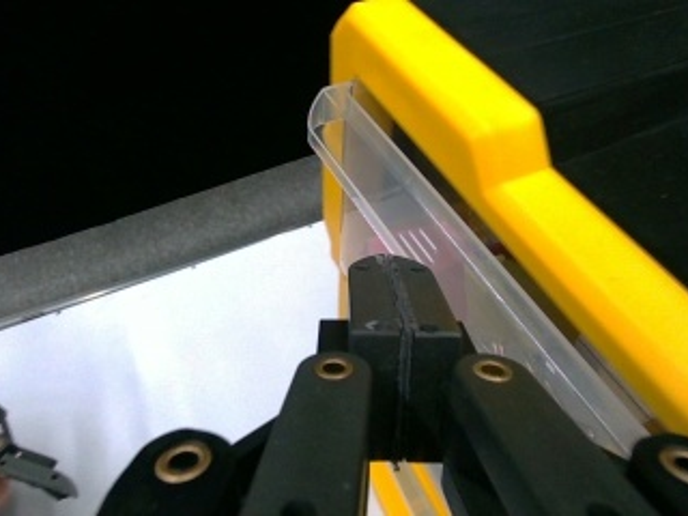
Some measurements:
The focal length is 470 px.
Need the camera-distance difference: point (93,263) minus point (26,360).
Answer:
0.78 metres.
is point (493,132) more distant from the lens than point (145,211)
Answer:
No.
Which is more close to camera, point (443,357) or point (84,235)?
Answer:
Point (443,357).
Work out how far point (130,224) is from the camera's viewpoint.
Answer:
1.23 metres.
